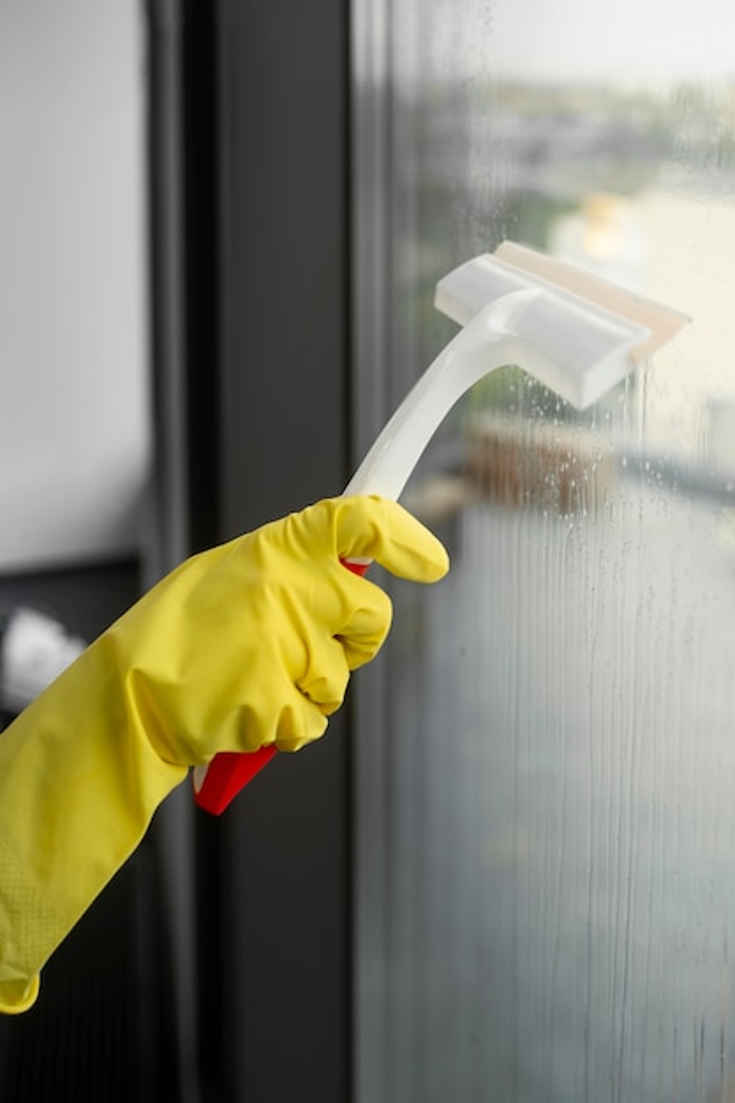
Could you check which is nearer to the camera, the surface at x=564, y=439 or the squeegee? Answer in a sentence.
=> The squeegee is closer to the camera.
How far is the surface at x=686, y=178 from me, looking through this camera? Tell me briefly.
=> Estimated at 32.3 inches.
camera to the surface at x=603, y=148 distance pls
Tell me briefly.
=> 35.3 inches.
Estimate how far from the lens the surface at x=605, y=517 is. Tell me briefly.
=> Somewhere near 35.4 inches.
